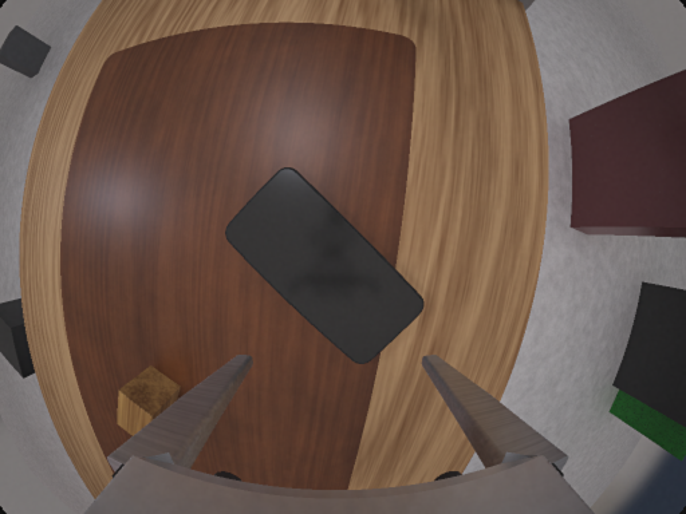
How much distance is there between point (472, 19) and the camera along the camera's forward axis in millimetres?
185

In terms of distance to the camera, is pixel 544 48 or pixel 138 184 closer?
pixel 138 184

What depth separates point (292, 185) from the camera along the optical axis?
0.184m

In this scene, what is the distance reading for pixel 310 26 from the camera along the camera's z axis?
0.180 m

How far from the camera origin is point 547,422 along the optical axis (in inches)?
37.36

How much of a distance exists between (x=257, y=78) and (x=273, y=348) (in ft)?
0.755

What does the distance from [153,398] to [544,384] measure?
1472 millimetres

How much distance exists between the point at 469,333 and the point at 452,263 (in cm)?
6.8

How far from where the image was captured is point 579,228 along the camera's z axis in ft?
2.683

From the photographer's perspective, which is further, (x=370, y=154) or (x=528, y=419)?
(x=528, y=419)

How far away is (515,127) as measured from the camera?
19.6cm

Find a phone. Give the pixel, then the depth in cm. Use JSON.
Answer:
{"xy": [323, 267], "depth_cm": 18.9}

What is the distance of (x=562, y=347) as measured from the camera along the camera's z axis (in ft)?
2.982

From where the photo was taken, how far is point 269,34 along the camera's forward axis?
179 millimetres

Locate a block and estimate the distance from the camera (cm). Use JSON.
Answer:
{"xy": [145, 399], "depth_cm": 15.6}

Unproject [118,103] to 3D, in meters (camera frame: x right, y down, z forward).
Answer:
(-0.242, -0.165, 0.175)

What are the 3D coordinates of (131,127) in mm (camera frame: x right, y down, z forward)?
(-209, -128, 179)

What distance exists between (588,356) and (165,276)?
69.63 inches
